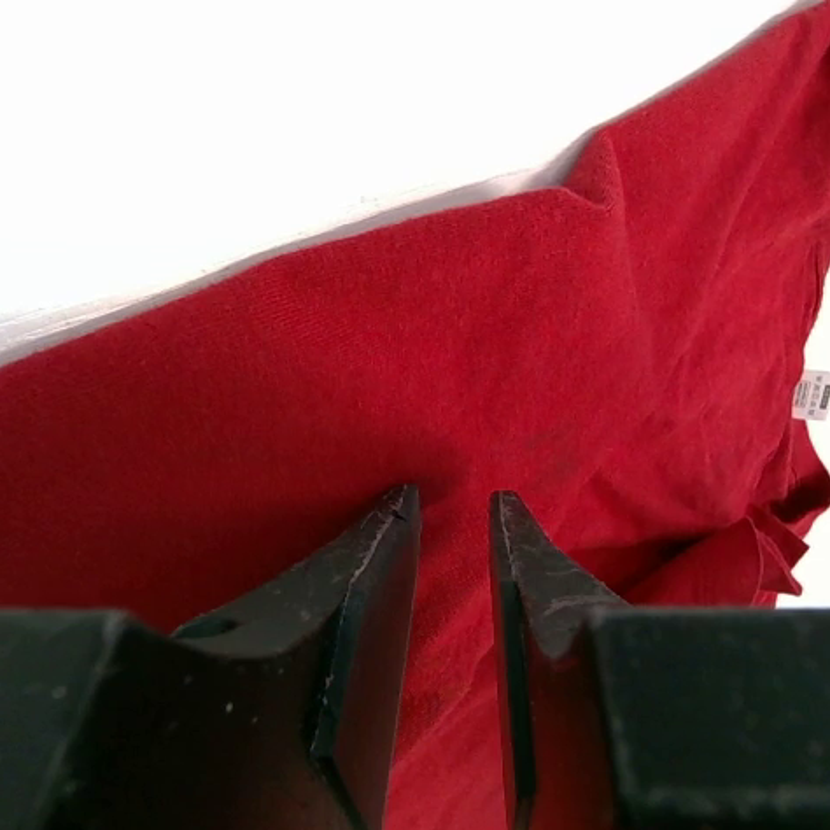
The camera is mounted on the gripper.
[request] how far from the small white label at x=815, y=389 are the gripper tips right now
Give it in cm.
[reply] Around 27.3 cm.
[request] how far from the red cloth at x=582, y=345 are the gripper tips right now
Give it in cm.
[reply] Around 5.0 cm.
